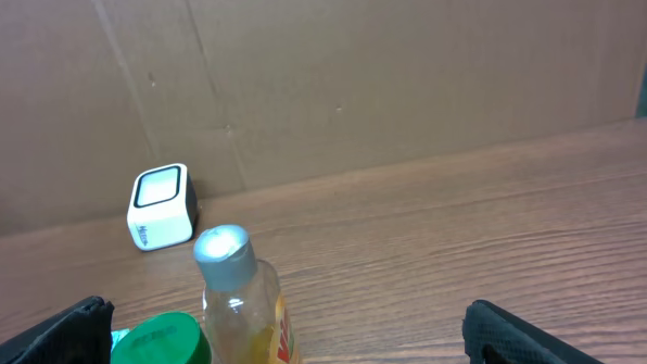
Horizontal centring requires the green-lidded jar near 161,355 to move toward the right.
For the silver cap near 224,252 versus the yellow bottle in the camera frame, the vertical direction is up.
In image coordinates, the yellow bottle lies on the following side of the gripper: left.
In image terms, the vertical direction the green-lidded jar must move to reach the silver cap near 224,252 is up.
Looking at the gripper, you'd find the silver cap near 224,252 off to the left in this shot.
